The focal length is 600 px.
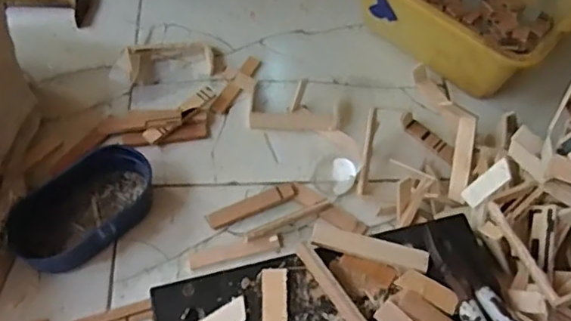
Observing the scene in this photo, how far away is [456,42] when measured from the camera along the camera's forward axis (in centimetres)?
67.8

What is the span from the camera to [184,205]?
2.164 feet

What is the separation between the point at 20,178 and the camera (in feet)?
2.142

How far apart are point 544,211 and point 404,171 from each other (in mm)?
170

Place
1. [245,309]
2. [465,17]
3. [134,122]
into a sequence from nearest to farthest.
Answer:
[245,309] < [134,122] < [465,17]

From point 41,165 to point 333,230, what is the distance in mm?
363

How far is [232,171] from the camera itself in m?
0.692

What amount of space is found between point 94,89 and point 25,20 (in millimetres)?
135

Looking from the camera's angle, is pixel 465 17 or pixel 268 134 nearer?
pixel 268 134

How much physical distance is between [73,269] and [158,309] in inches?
7.24

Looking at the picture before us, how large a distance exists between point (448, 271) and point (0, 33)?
50.2 cm

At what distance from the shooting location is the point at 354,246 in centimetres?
50.3

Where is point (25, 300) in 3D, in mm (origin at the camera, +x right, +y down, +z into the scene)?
(-263, 142, 608)

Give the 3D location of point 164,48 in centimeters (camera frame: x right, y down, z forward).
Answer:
(-15.5, -14.3, 77.2)

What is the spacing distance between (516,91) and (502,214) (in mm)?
304

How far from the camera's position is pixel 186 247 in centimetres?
63.7

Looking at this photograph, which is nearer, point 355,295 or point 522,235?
point 355,295

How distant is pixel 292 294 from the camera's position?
48.0 cm

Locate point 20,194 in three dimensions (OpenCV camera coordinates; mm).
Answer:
(-272, 35, 618)

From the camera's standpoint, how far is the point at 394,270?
496mm

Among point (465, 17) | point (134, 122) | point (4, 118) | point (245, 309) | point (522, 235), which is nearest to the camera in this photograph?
point (245, 309)

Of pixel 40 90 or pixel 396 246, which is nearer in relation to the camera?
pixel 396 246

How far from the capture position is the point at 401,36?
784 millimetres
